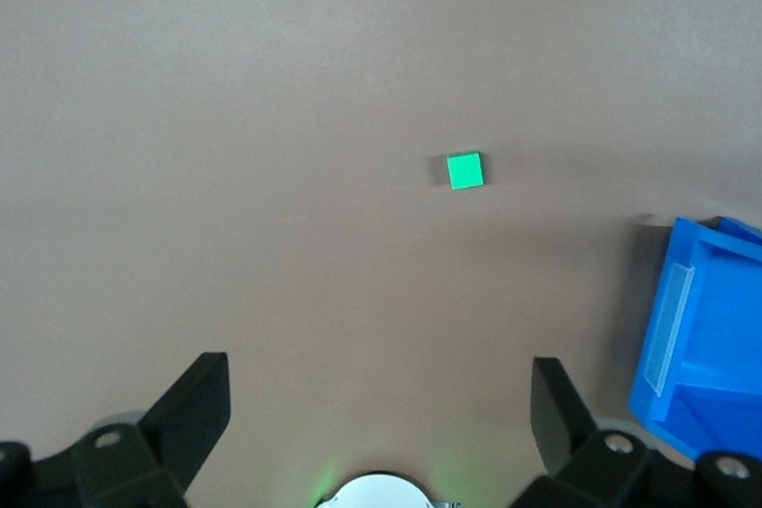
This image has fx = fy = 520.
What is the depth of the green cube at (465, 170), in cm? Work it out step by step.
Physical size ≈ 3.9 cm
Edges: (463, 154), (468, 188)
Size in pixels = √((468 - 463)² + (188 - 154)²) = 34 px
Depth = focal length · physical size / size in pixels = 520 · 3.9 / 34 = 59.6 cm
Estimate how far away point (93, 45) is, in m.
0.588
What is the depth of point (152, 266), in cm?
64.3
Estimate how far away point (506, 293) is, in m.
0.629
